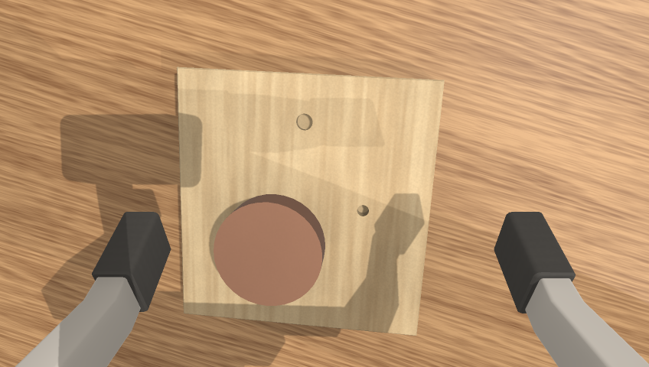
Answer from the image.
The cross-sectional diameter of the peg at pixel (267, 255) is 4.4 centimeters.
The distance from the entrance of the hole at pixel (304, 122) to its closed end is 0.3 centimeters.
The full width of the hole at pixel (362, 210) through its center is 0.5 centimeters.
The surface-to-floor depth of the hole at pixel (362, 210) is 0.5 centimeters.
